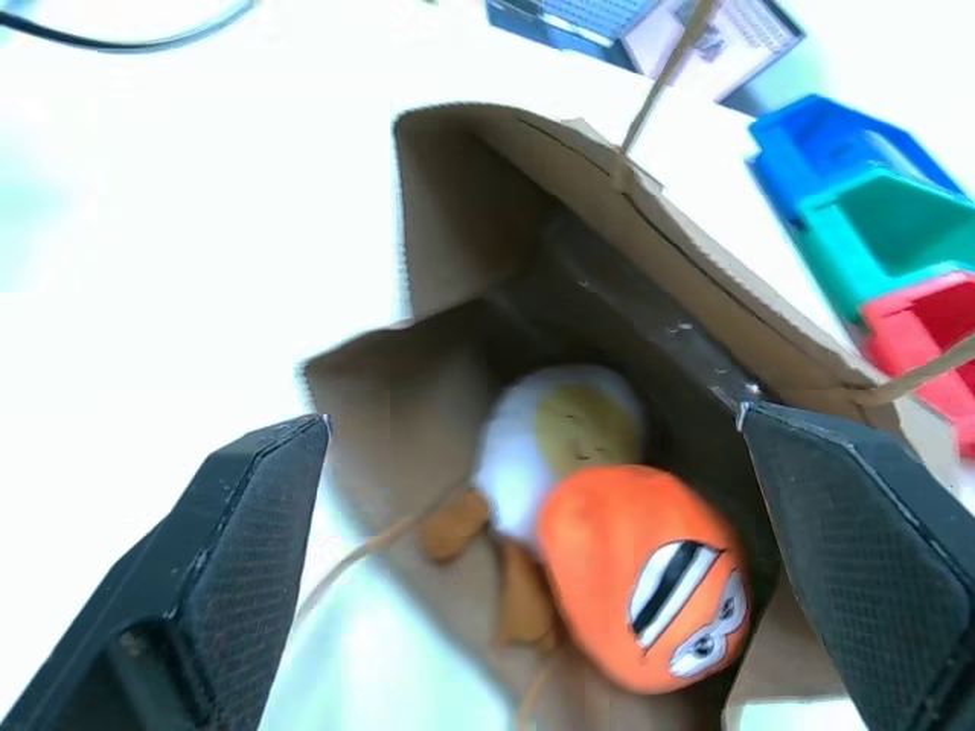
In reality, the orange plush carrot at <645, 564> is 6.7 cm wide.
